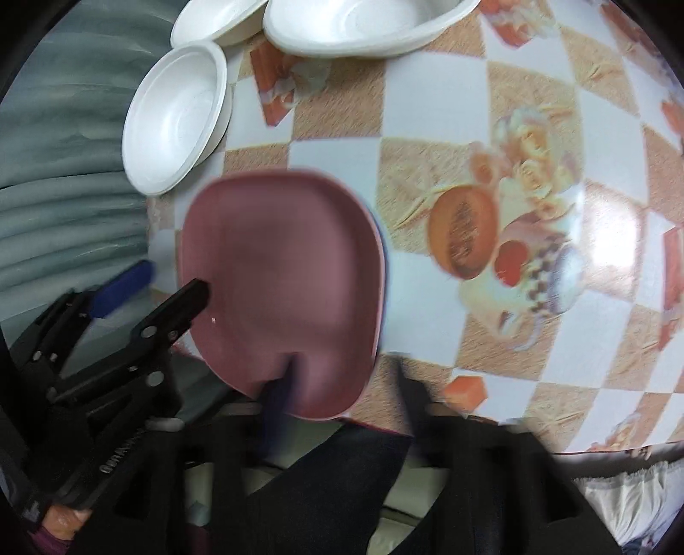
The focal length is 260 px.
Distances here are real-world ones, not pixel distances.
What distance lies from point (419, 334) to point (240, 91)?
0.262 metres

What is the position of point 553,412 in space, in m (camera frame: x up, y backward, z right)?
(-0.101, -0.148, 0.175)

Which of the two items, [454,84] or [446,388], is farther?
[446,388]

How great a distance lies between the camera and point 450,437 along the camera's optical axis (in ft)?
0.216

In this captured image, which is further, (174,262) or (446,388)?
(174,262)

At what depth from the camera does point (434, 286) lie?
0.551 ft

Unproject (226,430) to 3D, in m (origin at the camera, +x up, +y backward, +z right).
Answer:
(-0.042, -0.065, -0.034)

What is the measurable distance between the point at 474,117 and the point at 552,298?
0.134 meters

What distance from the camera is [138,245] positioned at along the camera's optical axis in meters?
0.516

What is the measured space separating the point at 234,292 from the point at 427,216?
0.504 ft

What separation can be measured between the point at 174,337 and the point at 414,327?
0.148 metres

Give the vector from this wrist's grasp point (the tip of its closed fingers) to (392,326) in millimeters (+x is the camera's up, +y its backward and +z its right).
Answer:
(11, -54, 34)

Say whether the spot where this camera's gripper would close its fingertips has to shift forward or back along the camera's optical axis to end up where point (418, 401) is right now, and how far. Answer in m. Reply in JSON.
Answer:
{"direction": "back", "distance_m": 0.045}

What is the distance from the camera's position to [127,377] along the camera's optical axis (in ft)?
0.237

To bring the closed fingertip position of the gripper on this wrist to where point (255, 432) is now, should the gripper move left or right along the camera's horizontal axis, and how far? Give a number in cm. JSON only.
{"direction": "left", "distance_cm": 2.8}

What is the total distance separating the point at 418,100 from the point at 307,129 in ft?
0.281

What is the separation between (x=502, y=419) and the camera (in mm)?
165

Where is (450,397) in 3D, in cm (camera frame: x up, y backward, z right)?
(-8.3, -17.8, 8.3)

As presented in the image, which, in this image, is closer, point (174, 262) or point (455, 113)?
point (455, 113)

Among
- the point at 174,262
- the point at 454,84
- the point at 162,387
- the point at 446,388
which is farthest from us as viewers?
the point at 174,262

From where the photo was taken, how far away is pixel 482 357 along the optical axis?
165mm

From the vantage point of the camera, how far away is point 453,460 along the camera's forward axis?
0.056 metres

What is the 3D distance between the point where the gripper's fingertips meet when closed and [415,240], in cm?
9.1

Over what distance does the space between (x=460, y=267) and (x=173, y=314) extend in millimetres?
166

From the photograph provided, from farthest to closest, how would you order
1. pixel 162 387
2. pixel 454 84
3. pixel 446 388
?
1. pixel 446 388
2. pixel 454 84
3. pixel 162 387

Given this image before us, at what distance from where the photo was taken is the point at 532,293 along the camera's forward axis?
144 millimetres

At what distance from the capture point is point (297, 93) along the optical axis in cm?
16.7
